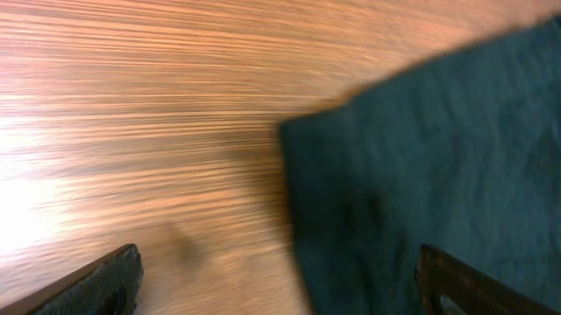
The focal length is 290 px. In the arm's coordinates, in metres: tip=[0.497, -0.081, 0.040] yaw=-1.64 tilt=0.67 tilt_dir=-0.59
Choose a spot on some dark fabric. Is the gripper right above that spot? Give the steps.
Dark fabric: at (423, 165)
Going straight down, the gripper lands at: (241, 236)
Gap right in the image ≈ 0.127 m
Gap up in the image ≈ 0.040 m
Image right, in the arm's axes = (cos(yaw), sin(yaw)) = (cos(-1.64), sin(-1.64)) = (-0.069, -0.998)
Image up, in the arm's axes = (-sin(yaw), cos(yaw)) = (0.998, -0.069)
Move = gap right * image right + gap up * image up = 0.127 * (-0.069, -0.998) + 0.040 * (0.998, -0.069) = (0.031, -0.130) m
Goal = tip + move = (0.497, -0.081) + (0.031, -0.130) = (0.528, -0.211) m
Length of the move = sqrt(0.031^2 + (-0.130)^2) = 0.134 m
Lined up (within 0.02 m)? 0.134 >= 0.02, so no
